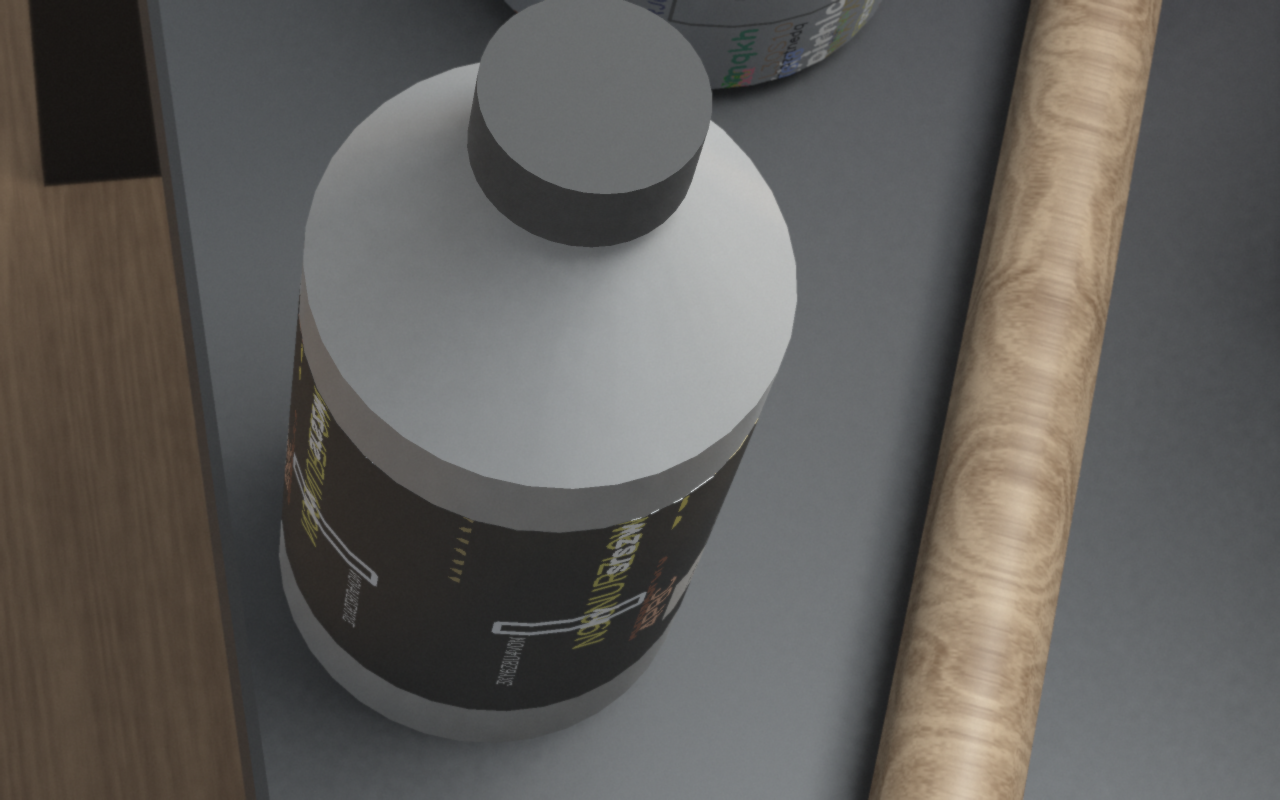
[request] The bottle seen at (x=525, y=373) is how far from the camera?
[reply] ~358 millimetres.
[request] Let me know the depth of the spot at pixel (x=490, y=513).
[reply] ~374 millimetres.
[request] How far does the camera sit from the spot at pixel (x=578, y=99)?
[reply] ~342 millimetres.
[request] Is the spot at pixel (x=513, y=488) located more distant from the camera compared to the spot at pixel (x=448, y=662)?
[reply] No.
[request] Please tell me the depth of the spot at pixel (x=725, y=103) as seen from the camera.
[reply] ~518 millimetres.
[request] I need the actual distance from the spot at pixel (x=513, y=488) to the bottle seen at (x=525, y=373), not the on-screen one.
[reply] ~17 millimetres.
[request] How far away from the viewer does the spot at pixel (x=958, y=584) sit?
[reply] ~452 millimetres.
